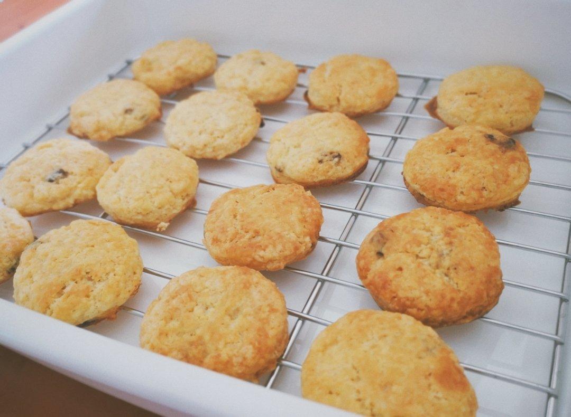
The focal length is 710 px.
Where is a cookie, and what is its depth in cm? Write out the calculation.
Location: (432, 266)
Edge pixels: (359, 253), (500, 279)
Size in the image = √((500 - 359)² + (279 - 253)²) = 143 px
Actual size ≈ 5.5 cm
Distance from the camera = focal length × actual size / size in the image = 710 × 5.5 / 143 = 27.3 cm
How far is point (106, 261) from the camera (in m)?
0.287
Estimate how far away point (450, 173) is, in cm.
30.1
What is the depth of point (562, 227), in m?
0.300
